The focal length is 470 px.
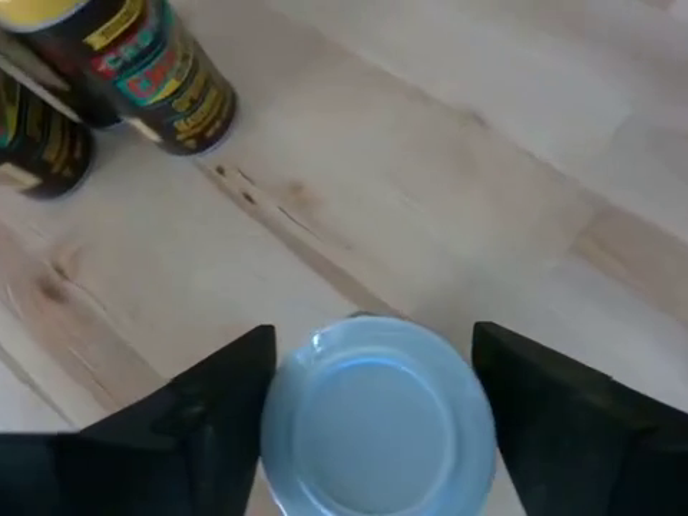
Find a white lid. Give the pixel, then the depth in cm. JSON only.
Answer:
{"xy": [374, 416], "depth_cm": 8.5}

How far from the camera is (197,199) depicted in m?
0.227

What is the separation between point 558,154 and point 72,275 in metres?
0.237

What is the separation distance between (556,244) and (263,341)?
14.6 centimetres

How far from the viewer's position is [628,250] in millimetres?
187

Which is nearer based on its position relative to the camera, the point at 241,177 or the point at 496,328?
the point at 496,328

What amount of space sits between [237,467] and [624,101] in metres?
0.214

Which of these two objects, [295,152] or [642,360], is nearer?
[642,360]

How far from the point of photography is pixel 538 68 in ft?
0.695

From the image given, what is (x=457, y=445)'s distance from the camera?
8.2 centimetres

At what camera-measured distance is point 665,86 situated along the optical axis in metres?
0.200

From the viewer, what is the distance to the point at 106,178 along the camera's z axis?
0.239 meters

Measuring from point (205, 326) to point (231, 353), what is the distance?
132 mm

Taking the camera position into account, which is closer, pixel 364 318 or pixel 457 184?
pixel 364 318

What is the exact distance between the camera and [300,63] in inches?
9.22

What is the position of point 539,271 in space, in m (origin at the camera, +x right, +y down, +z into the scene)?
(0.080, 0.006, 0.191)

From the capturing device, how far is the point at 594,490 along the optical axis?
0.225 feet

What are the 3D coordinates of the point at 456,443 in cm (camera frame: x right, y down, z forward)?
(2.0, 3.3, 8.2)
